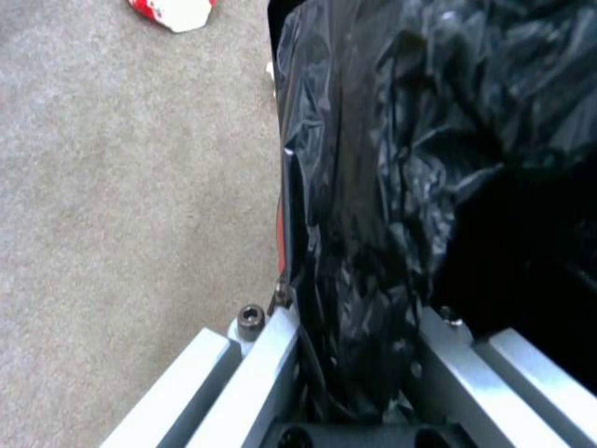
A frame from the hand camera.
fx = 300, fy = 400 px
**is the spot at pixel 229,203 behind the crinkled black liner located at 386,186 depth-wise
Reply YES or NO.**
YES

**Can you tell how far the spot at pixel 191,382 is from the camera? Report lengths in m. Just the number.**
0.070

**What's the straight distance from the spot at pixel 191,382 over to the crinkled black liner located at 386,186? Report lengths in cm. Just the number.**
5.6

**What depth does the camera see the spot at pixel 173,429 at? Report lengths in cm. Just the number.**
6.2

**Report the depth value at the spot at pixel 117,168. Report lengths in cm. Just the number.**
42.7

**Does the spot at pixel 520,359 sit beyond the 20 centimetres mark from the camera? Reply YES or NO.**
NO

